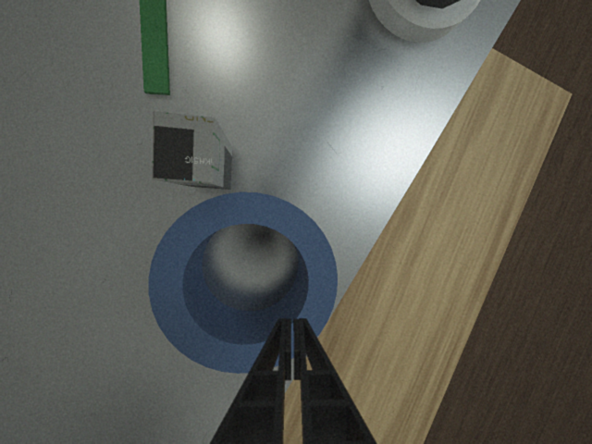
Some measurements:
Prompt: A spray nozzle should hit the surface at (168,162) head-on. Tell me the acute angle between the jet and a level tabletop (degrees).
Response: 90

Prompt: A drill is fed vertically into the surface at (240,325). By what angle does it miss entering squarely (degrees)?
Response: 90

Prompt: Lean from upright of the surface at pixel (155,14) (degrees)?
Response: 90

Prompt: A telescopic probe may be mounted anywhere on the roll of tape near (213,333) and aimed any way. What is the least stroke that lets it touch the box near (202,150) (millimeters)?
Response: 5

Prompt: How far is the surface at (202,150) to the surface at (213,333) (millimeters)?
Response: 110

